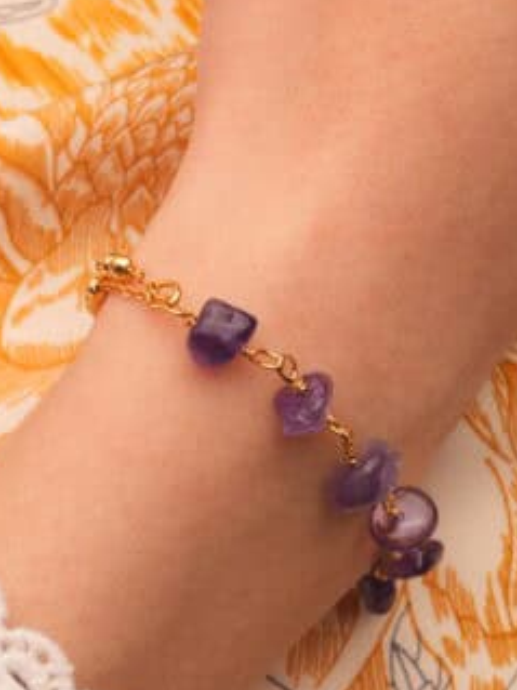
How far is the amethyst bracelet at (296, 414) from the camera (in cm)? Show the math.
Edges: (117, 255), (404, 582)
Physical size ≈ 6.4 cm
Size in the image = √((404 - 117)² + (582 - 255)²) = 435 px
Focal length ≈ 1610 px
Distance = focal length · physical size / size in the image = 1610 · 6.4 / 435 = 23.7 cm
